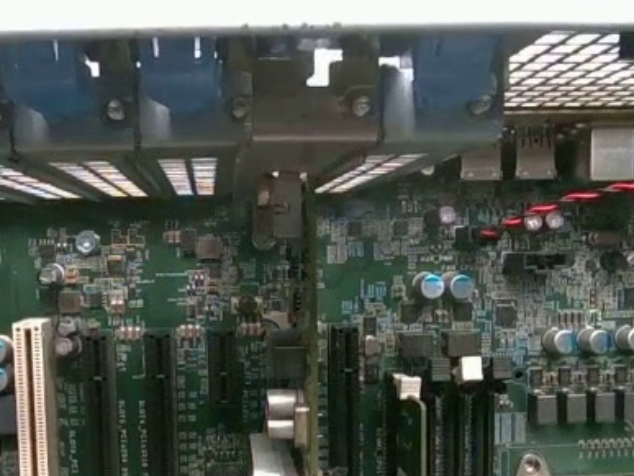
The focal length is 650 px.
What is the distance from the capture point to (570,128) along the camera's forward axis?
0.215 m

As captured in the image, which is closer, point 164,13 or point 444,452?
point 164,13

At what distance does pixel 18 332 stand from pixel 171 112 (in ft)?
0.398

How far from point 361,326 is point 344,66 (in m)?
0.127

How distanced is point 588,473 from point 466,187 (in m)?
0.111

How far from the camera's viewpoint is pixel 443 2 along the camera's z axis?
7.0 cm

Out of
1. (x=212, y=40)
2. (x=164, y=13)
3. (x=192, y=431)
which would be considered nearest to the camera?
(x=164, y=13)

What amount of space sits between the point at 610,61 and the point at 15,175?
129 mm

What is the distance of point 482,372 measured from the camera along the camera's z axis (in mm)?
212

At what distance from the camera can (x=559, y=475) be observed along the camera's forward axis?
9.12 inches

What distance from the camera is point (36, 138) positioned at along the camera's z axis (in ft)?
0.336

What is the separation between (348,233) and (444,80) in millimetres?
122

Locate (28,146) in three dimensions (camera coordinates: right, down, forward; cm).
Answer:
(-4.7, -1.5, 10.3)

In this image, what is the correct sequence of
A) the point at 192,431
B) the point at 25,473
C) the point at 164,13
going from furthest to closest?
the point at 192,431, the point at 25,473, the point at 164,13

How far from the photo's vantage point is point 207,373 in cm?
21.3

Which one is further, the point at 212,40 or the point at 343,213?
the point at 343,213

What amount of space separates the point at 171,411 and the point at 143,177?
0.311 ft

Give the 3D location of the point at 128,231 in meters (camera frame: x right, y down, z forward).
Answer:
(-0.063, -0.002, 0.210)

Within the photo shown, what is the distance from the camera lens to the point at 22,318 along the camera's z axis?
203mm

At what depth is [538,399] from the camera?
22.5 cm

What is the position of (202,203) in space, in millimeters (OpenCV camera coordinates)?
(-38, -11, 214)

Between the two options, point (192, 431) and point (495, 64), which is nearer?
point (495, 64)

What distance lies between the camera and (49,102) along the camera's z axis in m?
0.095
